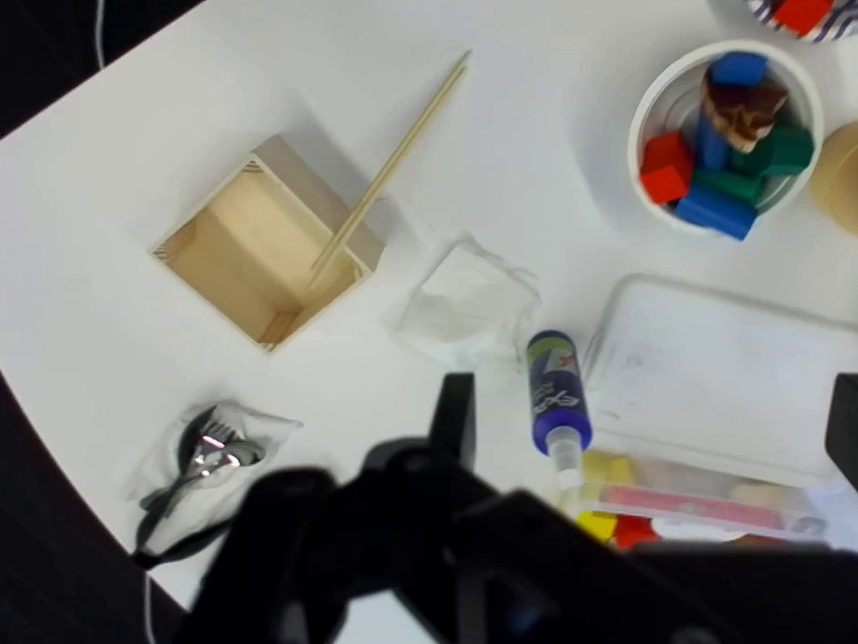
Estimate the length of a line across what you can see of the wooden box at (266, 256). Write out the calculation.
Real size ~ 14.6 cm
Edge pixels: (216, 307), (332, 192)
Size in the image = sqrt((332 - 216)**2 + (307 - 192)**2) = 163 px
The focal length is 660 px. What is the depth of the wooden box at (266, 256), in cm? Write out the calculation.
Distance = focal length * real size / size in the image = 660 * 14.6 / 163 = 59.1 cm
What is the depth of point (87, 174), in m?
0.551
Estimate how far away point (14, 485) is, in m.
1.734
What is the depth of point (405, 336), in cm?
60.1
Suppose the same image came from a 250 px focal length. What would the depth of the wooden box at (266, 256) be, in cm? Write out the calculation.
Distance = focal length * real size / size in the image = 250 * 14.6 / 163 = 22.4 cm
